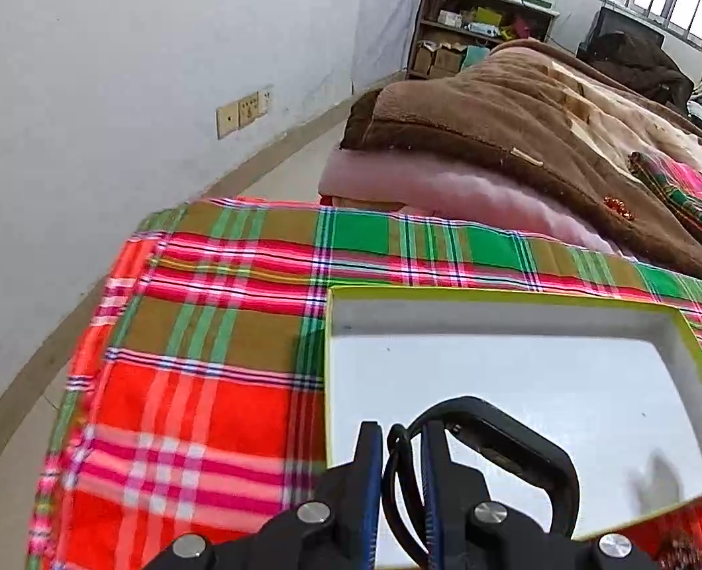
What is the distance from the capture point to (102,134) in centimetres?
69.5

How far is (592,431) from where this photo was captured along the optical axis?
0.685 feet

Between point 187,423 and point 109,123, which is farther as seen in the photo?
point 109,123

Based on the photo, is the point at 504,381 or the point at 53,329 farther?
the point at 53,329

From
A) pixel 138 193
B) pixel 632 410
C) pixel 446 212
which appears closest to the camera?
pixel 632 410

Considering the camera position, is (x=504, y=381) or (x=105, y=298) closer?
(x=504, y=381)

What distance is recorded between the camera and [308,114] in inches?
56.40

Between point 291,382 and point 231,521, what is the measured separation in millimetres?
86

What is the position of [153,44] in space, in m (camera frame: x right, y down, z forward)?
(-0.440, -0.528, 0.696)

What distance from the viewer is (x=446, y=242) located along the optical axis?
1.051 ft

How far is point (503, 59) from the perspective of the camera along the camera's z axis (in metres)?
0.92

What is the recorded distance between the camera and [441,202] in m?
0.45

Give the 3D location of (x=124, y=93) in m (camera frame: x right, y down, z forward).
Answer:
(-0.486, -0.411, 0.696)

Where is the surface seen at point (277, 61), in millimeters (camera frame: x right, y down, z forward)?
(-244, -700, 1125)

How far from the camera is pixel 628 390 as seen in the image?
23.1cm

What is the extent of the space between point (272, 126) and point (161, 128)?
0.48 m

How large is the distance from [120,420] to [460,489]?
194 millimetres

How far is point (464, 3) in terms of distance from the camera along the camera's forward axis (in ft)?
6.05

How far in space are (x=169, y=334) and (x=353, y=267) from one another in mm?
137

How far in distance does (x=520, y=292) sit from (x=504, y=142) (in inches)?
10.74

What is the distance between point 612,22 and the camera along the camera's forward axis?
164.3cm

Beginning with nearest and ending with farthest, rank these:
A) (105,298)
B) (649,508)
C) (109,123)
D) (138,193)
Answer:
(649,508) < (105,298) < (109,123) < (138,193)

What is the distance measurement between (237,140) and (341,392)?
1.09 m
